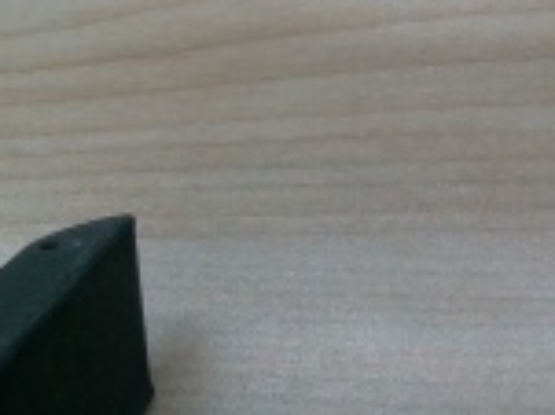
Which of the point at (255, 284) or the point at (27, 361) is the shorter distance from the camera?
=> The point at (27, 361).
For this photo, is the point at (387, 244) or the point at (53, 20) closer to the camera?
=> The point at (387, 244).
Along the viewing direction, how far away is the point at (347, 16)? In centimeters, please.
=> 13 centimetres.
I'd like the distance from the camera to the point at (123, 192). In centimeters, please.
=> 12 centimetres.
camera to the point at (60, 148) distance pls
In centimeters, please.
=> 13 centimetres.
